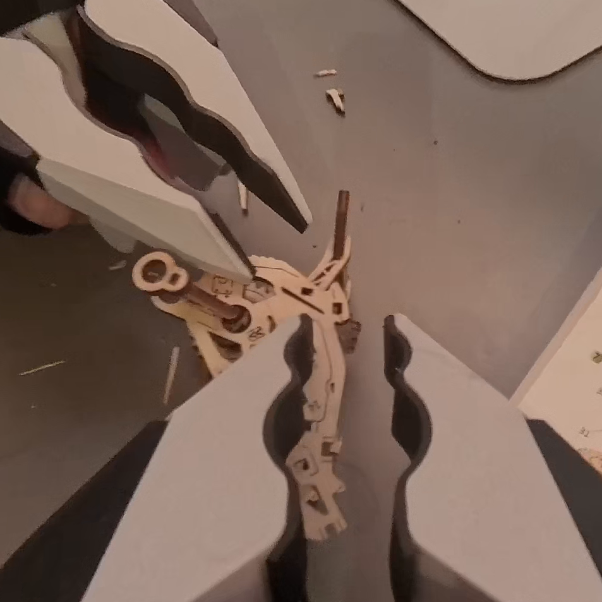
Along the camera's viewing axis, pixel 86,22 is 17.8 cm out.
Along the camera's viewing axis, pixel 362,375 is 20.1 cm out.
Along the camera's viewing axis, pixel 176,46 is 18.3 cm out.
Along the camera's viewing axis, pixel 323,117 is 28.0 cm out.
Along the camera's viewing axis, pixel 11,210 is 18.4 cm out.
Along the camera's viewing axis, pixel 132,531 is 7.1 cm out.
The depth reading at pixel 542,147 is 23.9 cm.
